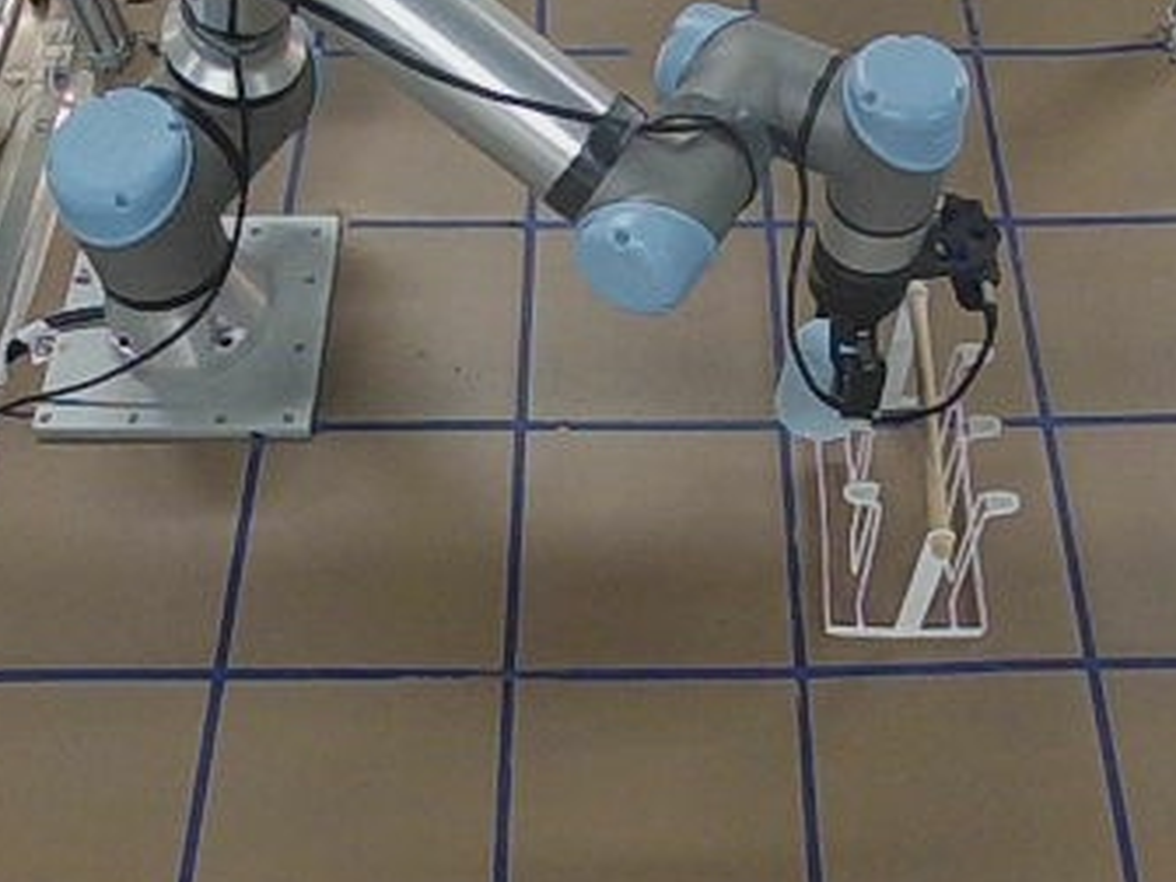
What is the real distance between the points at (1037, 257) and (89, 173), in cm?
86.7
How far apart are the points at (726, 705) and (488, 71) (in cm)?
54.7
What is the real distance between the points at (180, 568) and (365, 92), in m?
0.58
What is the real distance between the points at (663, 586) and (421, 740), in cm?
23.8
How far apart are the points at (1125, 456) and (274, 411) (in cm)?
77.1
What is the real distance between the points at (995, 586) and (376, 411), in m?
0.58
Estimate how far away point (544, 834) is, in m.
1.00
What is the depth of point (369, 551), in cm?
112.2
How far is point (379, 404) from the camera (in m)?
1.20
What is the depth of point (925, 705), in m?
1.05
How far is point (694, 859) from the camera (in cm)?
99.0
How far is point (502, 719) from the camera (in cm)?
104.4
